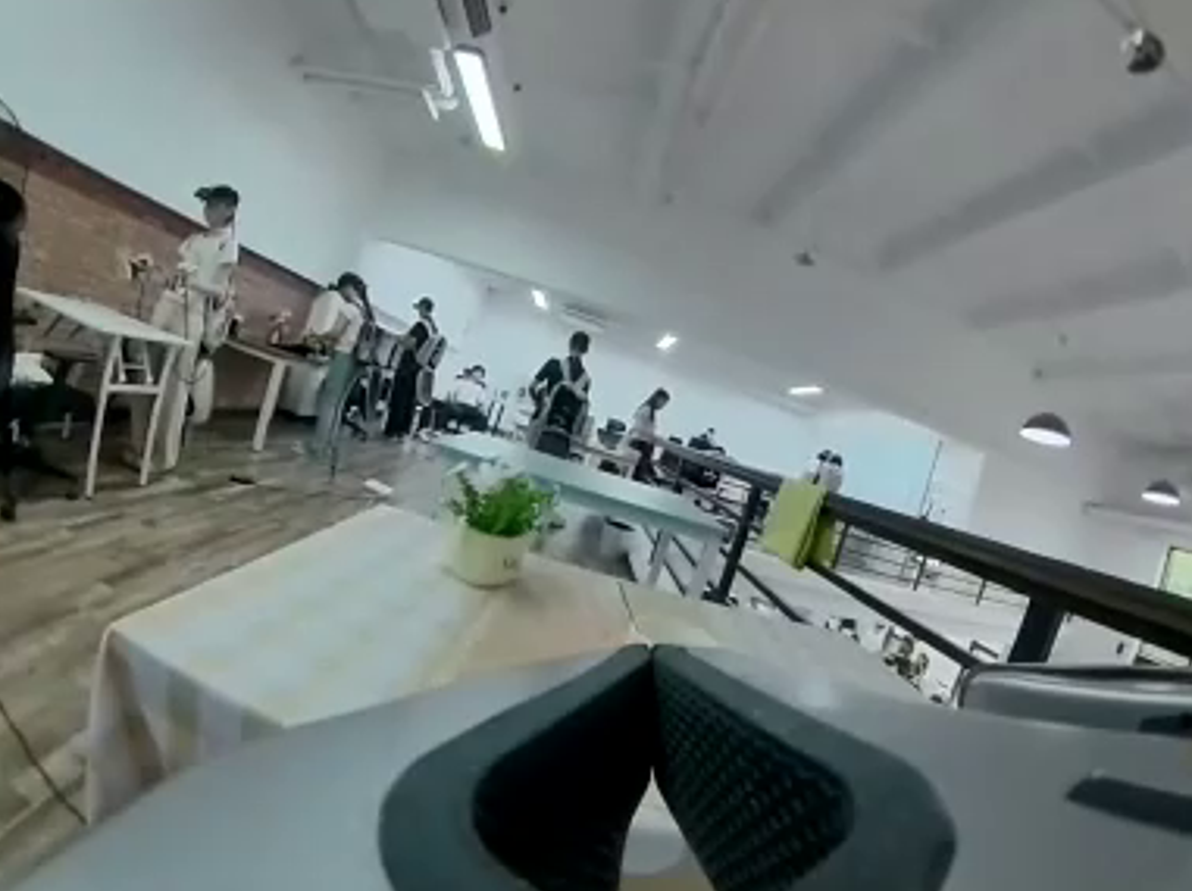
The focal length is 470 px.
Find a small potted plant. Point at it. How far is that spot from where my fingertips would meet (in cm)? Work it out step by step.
Where the fingertips would meet: at (667, 644), depth ~ 11.0 cm
Small potted plant: at (499, 520), depth ~ 64.6 cm
Ahead = object depth - fingertip depth = 64.6 - 11.0 = 53.6 cm
Right of the fingertips ~ -19.9 cm
Down from the fingertips ~ 7.9 cm
Total distance = sqrt(ahead**2 + right**2 + down**2) = sqrt(53.6**2 + (-19.9)**2 + 7.9**2) = 57.7 cm
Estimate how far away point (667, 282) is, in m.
4.543
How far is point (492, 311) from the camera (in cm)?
498.8
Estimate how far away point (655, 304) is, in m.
4.571
